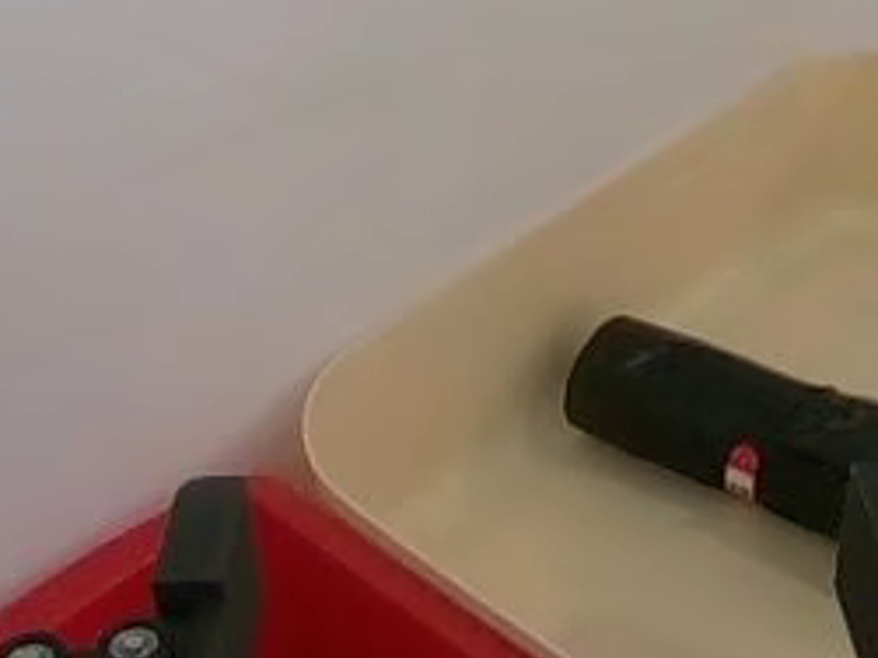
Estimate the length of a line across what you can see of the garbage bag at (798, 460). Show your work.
Real size ≈ 5.0 cm
Opposite edges: (780, 514), (824, 385)
Apparent size = √((824 - 780)² + (514 - 385)²) = 136 px
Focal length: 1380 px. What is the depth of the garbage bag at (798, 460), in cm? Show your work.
Depth = focal length · real size / apparent size = 1380 · 5.0 / 136 = 50.7 cm
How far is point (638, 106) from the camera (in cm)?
54.3
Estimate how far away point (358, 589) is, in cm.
38.5
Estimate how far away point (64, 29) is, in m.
0.320
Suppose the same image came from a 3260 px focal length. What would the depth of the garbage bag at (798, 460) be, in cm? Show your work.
Depth = focal length · real size / apparent size = 3260 · 5.0 / 136 = 119.9 cm
